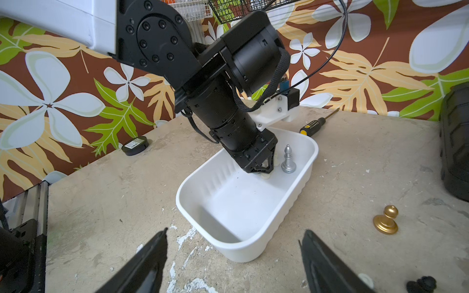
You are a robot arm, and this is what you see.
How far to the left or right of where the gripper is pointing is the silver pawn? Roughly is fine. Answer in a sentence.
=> The lateral move that lines the hand up with the silver pawn is 11 cm to the right.
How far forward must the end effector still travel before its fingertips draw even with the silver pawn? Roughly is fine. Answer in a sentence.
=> The fingertips would draw even with the silver pawn after a forward move of 22 cm.
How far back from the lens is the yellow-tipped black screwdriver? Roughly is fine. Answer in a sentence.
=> Measured from the camera, the yellow-tipped black screwdriver is 41 cm away.
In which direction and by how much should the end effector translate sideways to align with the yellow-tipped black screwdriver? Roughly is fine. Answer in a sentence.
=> Measured sideways from the fingers, the position of the yellow-tipped black screwdriver is 19 cm to the right.
